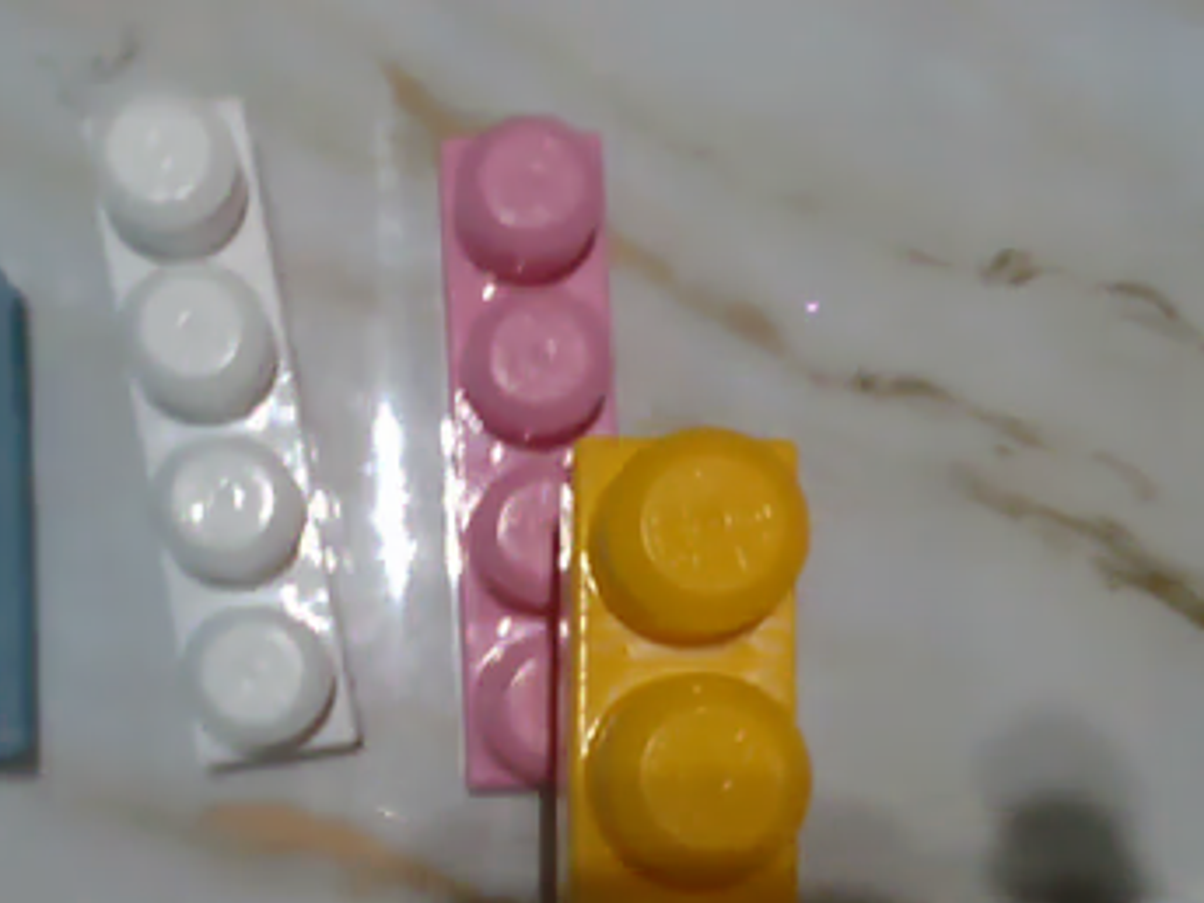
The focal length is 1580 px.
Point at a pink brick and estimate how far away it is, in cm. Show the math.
Pixel: (519, 173)
Edges: (520, 120), (546, 781)
Span in the image = sqrt((546 - 520)^2 + (781 - 120)^2) = 662 px
Physical span: about 11.7 cm
Distance from the camera = focal length * physical span / span in the image = 1580 * 11.7 / 662 = 27.9 cm
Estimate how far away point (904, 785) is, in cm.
31.5
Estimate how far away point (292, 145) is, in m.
0.317
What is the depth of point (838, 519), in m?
0.317
